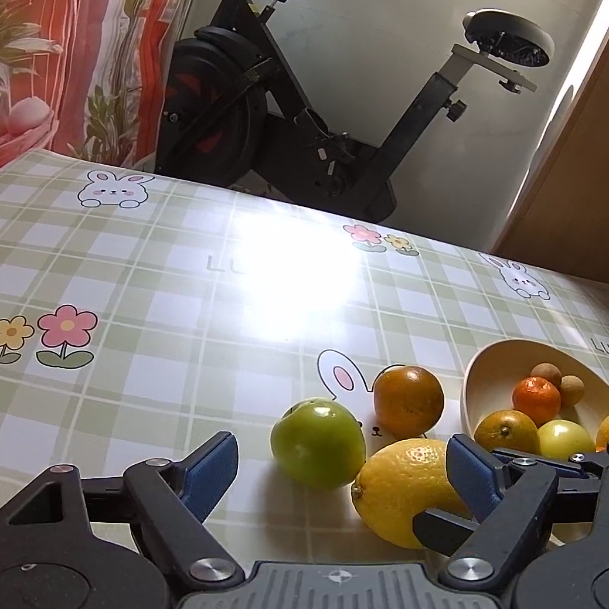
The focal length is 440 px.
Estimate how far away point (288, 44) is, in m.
1.123
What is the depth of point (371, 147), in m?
0.981
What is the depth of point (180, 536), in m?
0.068
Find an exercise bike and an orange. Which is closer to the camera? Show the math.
Exercise bike: at (221, 132), depth ≈ 105.2 cm
Orange: at (407, 394), depth ≈ 24.7 cm
Depths: 24.7 < 105.2
Closer: orange
